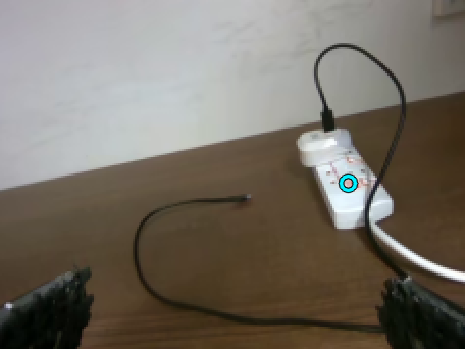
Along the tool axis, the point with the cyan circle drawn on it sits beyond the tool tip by 26 centimeters.
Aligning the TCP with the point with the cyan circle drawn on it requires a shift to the right.
